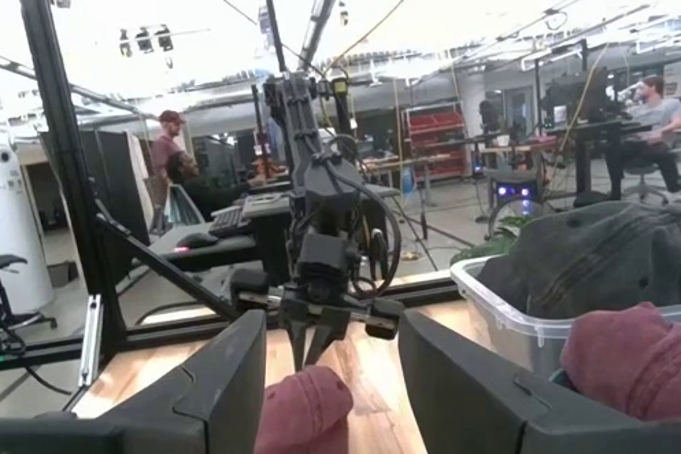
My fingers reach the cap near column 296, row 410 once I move 0.006 metres to the left, 0.208 metres down and 0.213 metres forward.
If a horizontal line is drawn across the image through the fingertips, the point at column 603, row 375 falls below it.
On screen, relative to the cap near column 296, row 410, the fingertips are higher.
